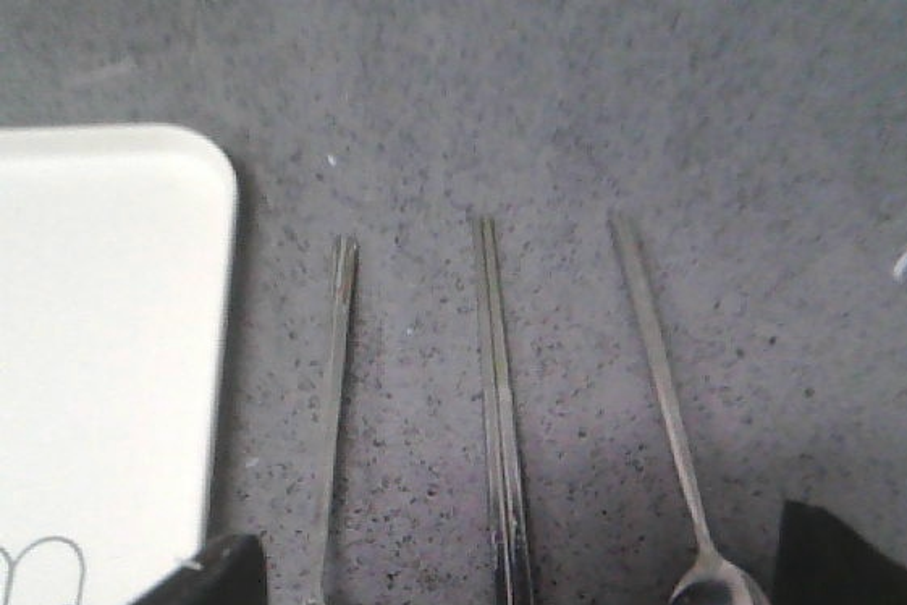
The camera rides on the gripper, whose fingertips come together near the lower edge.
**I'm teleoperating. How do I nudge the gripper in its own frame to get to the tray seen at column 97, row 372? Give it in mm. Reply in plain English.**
You'd move 149mm left, 28mm down and 162mm forward.

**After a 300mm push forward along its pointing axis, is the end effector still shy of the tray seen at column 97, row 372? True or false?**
false

